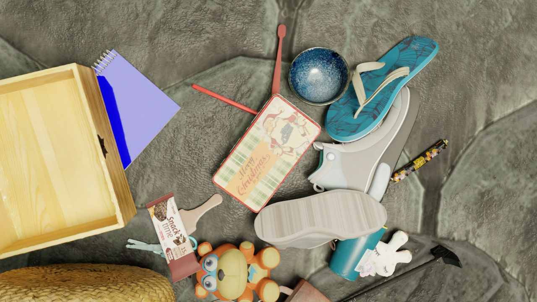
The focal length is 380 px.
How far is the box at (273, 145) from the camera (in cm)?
72.1
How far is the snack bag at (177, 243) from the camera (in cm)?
70.2
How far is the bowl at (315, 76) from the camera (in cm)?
74.2
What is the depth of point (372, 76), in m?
0.704
